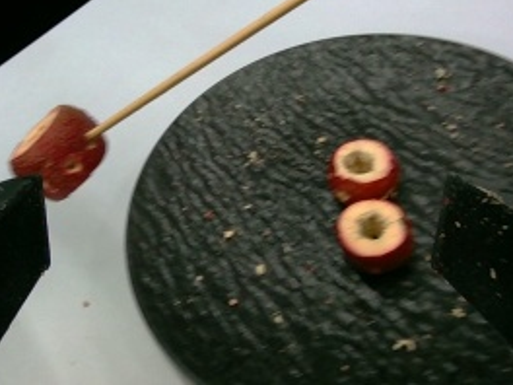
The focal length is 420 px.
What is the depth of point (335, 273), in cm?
17.9
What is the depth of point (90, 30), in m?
0.456
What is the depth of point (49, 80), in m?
0.413
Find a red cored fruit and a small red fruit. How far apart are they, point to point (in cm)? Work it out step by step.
Red cored fruit: pixel (376, 234), depth ≈ 17.3 cm
Small red fruit: pixel (364, 166), depth ≈ 19.0 cm
Gap across the image ≈ 2.7 cm
Depth gap = 19.0 − 17.3 = 1.7 cm
Distance = √(gap across the image² + depth gap²) = √(2.7² + 1.7²) = 3.2 cm
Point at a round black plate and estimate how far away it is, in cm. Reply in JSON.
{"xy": [267, 314], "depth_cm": 17.5}
